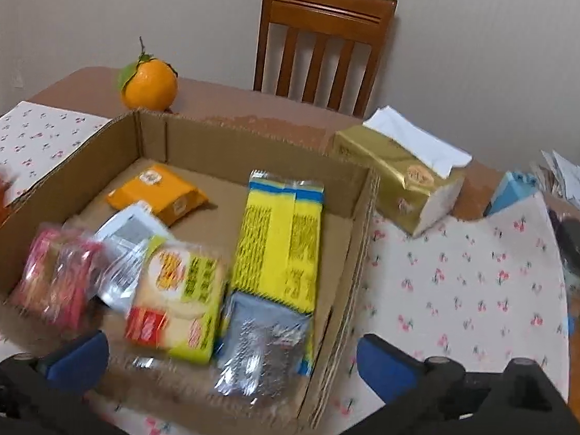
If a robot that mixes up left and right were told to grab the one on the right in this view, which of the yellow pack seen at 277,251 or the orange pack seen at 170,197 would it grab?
the orange pack

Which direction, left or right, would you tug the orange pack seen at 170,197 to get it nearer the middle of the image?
right

